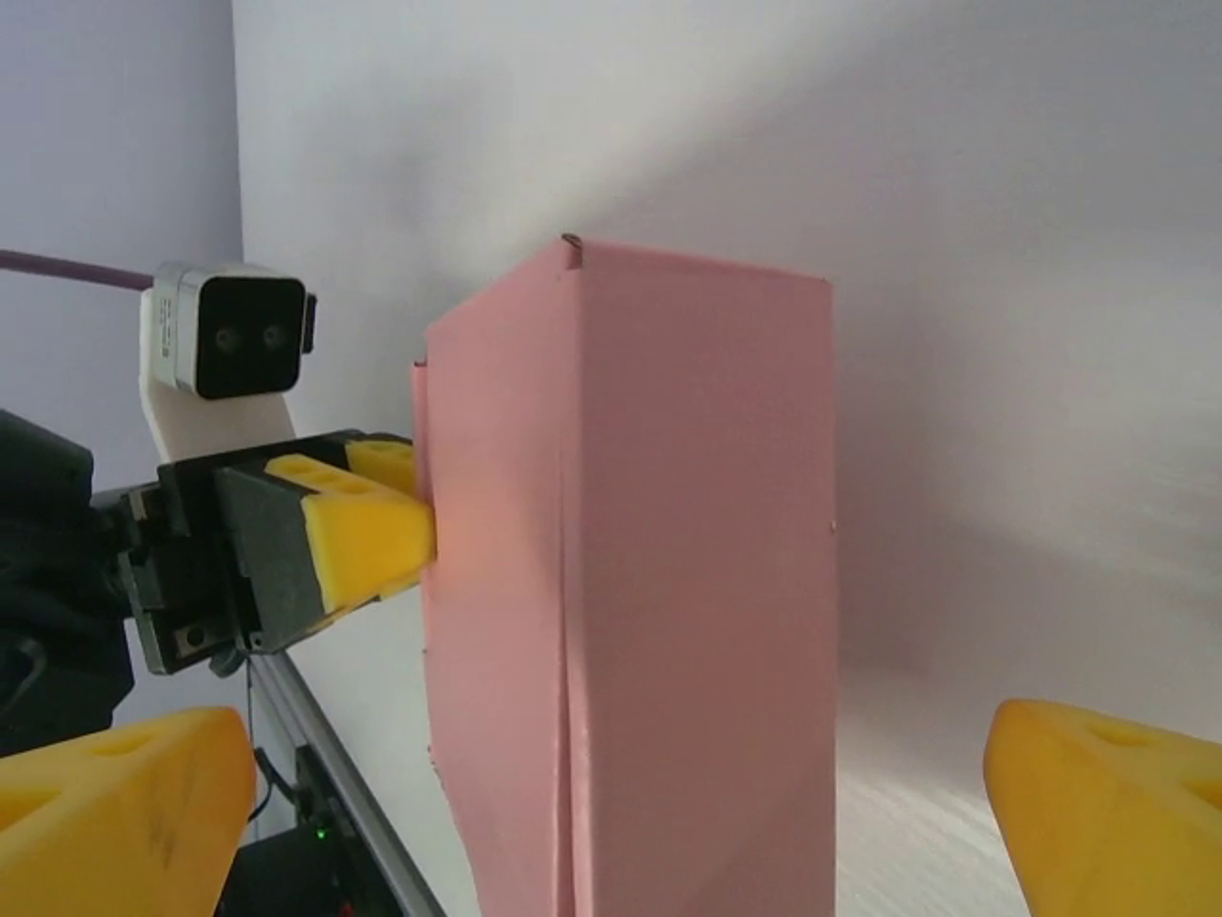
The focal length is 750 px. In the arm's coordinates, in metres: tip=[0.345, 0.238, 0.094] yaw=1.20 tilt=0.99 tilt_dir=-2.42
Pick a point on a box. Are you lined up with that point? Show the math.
Box: pixel (688, 574)
Going straight down, the gripper lands at: (623, 740)
Error right in the image: about 0.004 m
Error up in the image: about 0.021 m
Image right, in the arm's axes = (cos(yaw), sin(yaw)) = (cos(1.20), sin(1.20)) = (0.362, 0.932)
Image up, in the arm's axes = (-sin(yaw), cos(yaw)) = (-0.932, 0.362)
Move = error right * image right + error up * image up = 0.004 * (0.362, 0.932) + 0.021 * (-0.932, 0.362) = (-0.018, 0.011) m
New position = tip + move = (0.345, 0.238) + (-0.018, 0.011) = (0.327, 0.249) m
Distance to move = sqrt((-0.018)^2 + 0.011^2) = 0.021 m
Lined up (within 0.02 m)? 0.021 >= 0.02, so no
